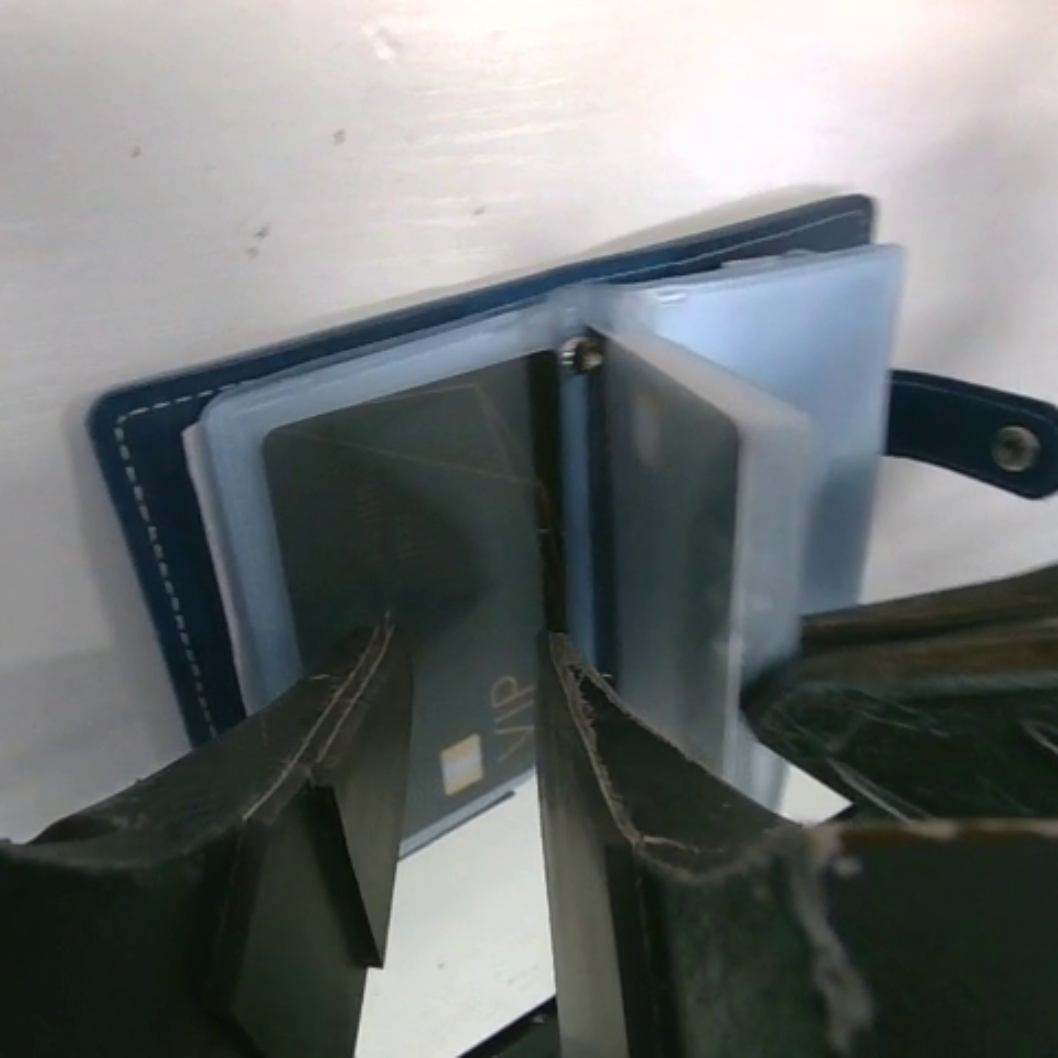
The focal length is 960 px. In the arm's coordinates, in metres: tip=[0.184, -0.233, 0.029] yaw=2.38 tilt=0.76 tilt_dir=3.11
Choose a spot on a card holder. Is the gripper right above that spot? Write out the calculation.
Card holder: at (371, 472)
Where the gripper would land: (417, 608)
Offset right in the picture ≈ -0.007 m
Offset up in the picture ≈ 0.025 m
Picture right, in the arm's axes = (cos(yaw), sin(yaw)) = (cos(2.38), sin(2.38)) = (-0.724, 0.690)
Picture up, in the arm's axes = (-sin(yaw), cos(yaw)) = (-0.690, -0.724)
Move = offset right · picture right + offset up · picture up = -0.007 · (-0.724, 0.690) + 0.025 · (-0.690, -0.724) = (-0.012, -0.023) m
Goal = tip + move = (0.184, -0.233) + (-0.012, -0.023) = (0.172, -0.256) m
Length of the move = √((-0.012)² + (-0.023)²) = 0.026 m
Lined up (within 0.02 m)? 0.026 ≥ 0.02, so no
